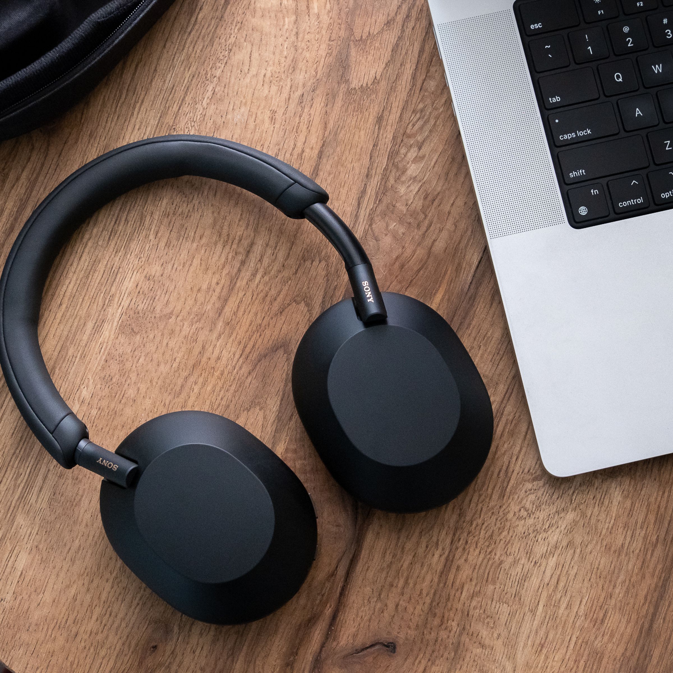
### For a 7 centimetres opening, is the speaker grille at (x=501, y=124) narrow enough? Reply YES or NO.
YES.

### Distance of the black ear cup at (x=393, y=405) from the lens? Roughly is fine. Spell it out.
Forty-two centimetres.

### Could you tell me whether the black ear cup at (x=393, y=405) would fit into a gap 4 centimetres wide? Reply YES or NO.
NO.

